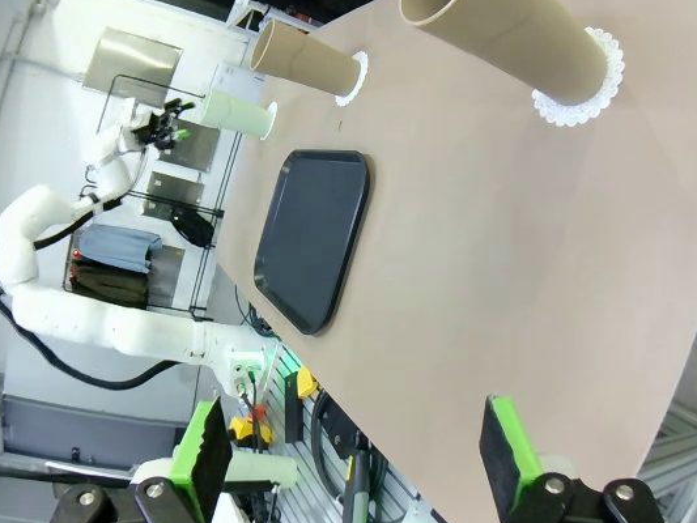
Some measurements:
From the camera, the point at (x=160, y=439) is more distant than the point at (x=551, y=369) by 428 cm.
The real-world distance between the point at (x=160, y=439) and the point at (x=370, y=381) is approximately 492 cm.
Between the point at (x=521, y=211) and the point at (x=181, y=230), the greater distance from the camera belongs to the point at (x=181, y=230).
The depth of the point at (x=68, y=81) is 354 cm.
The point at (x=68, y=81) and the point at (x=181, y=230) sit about 179 cm from each other.
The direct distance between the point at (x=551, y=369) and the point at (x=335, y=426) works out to 56 cm.
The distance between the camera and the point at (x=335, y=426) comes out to 81 cm.
